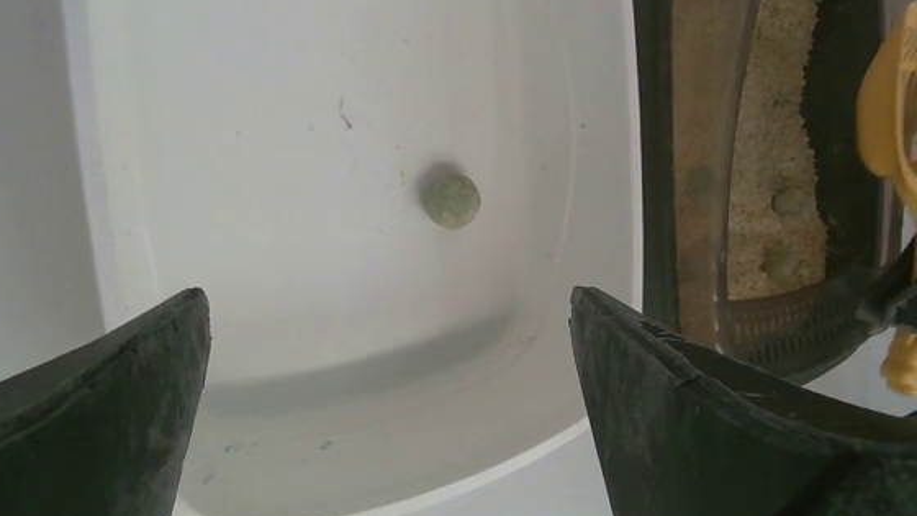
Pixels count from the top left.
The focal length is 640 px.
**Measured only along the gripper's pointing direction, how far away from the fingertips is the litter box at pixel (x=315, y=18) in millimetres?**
Estimated 221 mm.

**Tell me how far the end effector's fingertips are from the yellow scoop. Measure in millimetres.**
I estimate 363 mm.

